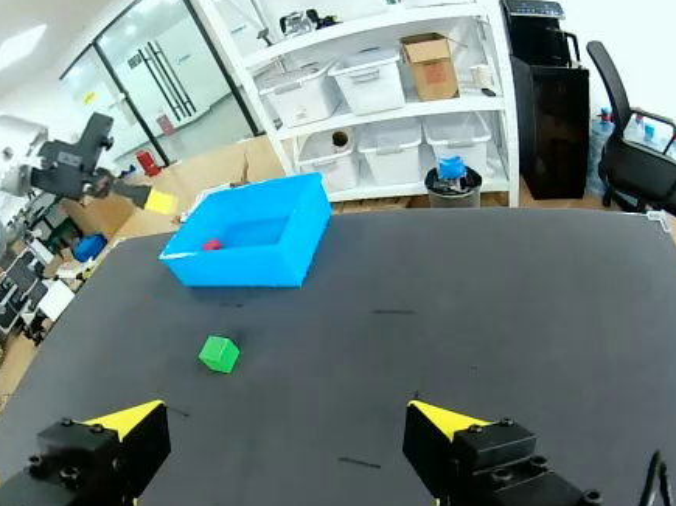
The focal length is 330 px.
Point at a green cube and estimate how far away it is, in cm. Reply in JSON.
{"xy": [221, 354], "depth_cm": 35.2}
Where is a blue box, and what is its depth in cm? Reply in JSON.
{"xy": [244, 238], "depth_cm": 54.4}
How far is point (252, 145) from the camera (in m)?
3.140
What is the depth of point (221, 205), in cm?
56.2
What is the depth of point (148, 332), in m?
0.473
